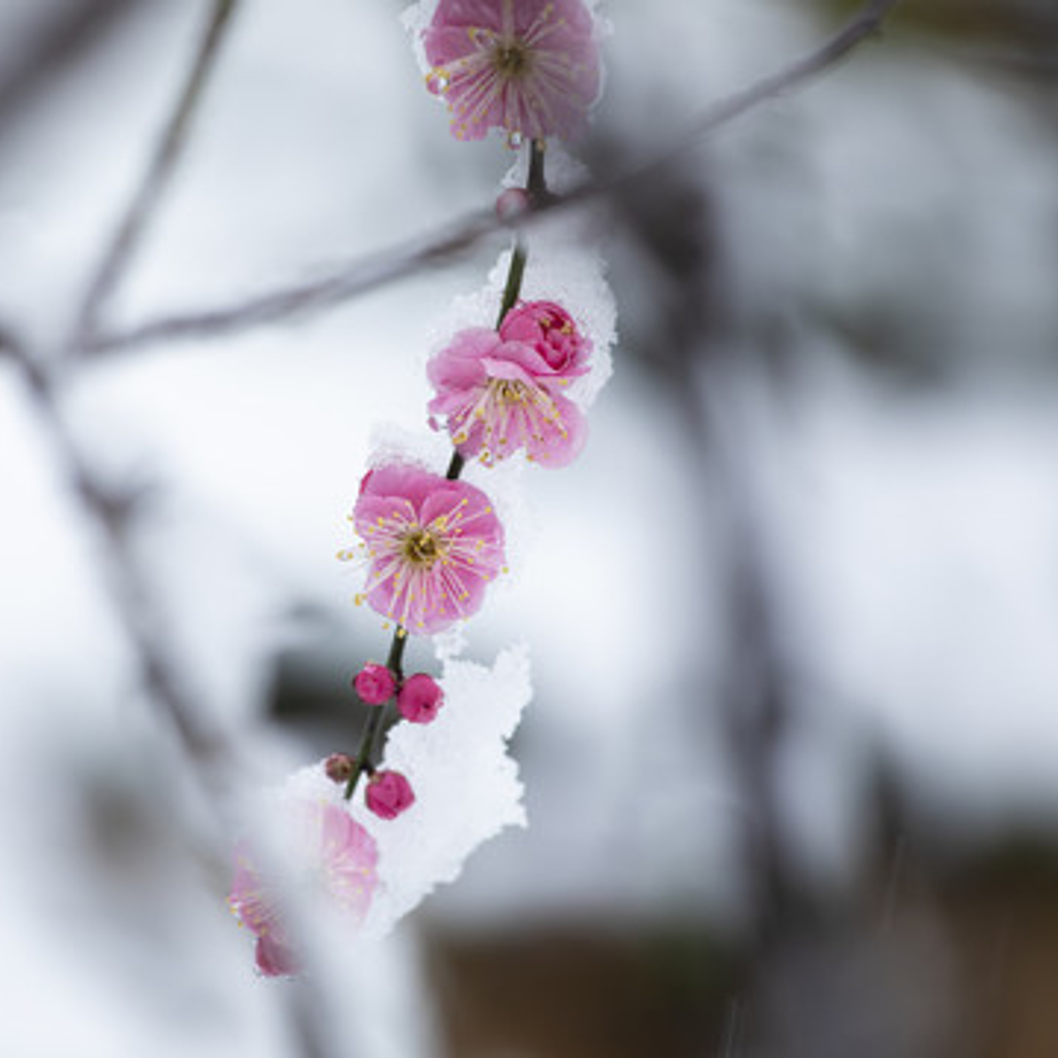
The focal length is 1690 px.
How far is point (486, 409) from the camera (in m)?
0.259
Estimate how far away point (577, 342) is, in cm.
25.2
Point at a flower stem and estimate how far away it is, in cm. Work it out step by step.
Pixel: (456, 468)
Edges: (351, 797), (545, 145)
Size in pixels = √((545 - 351)² + (797 - 145)²) = 680 px
True size ≈ 10.7 cm
Depth = focal length × true size / size in pixels = 1690 × 10.7 / 680 = 26.6 cm
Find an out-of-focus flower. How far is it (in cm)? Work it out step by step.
Pixel: (321, 865)
Edges: (254, 933), (362, 827)
Size in pixels = √((362 - 254)² + (933 - 827)²) = 151 px
True size ≈ 2.4 cm
Depth = focal length × true size / size in pixels = 1690 × 2.4 / 151 = 26.9 cm
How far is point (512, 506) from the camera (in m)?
0.263
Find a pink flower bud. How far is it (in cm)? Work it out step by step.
Pixel: (548, 336)
Edges: (509, 310), (586, 368)
Size in pixels = √((586 - 509)² + (368 - 310)²) = 96 px
True size ≈ 1.4 cm
Depth = focal length × true size / size in pixels = 1690 × 1.4 / 96 = 24.6 cm
